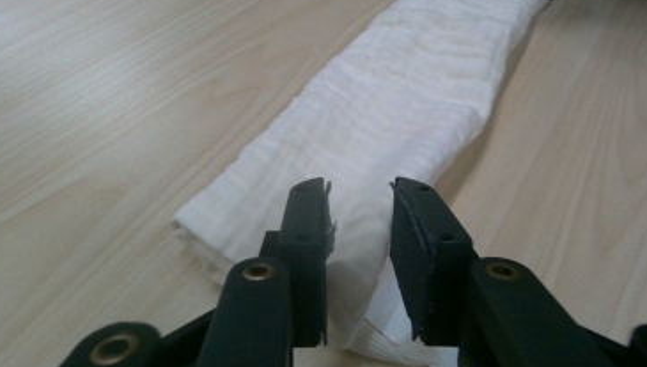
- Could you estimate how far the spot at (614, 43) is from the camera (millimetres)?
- 224 millimeters
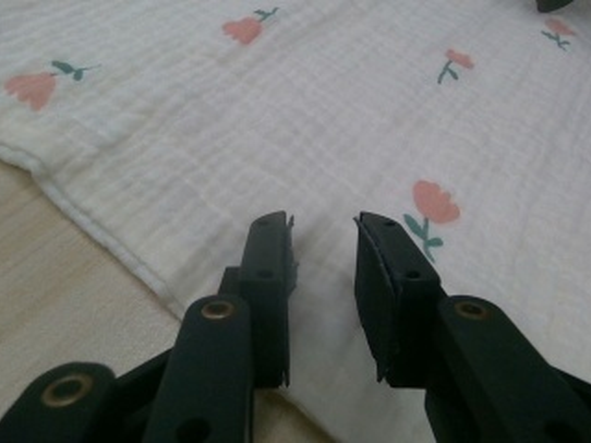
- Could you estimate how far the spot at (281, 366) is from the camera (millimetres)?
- 71 millimeters
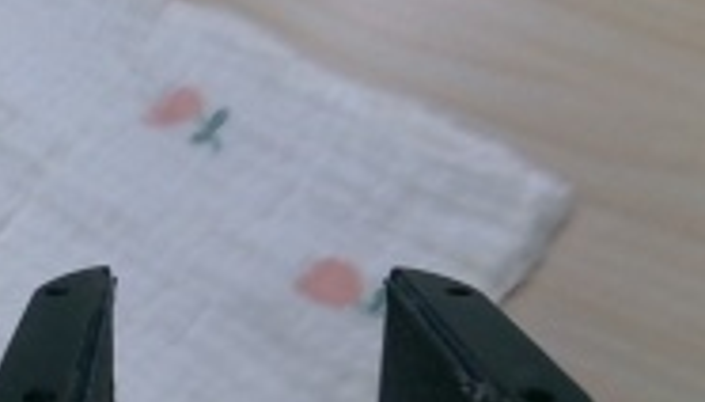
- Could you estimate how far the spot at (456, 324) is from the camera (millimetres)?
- 92 millimeters
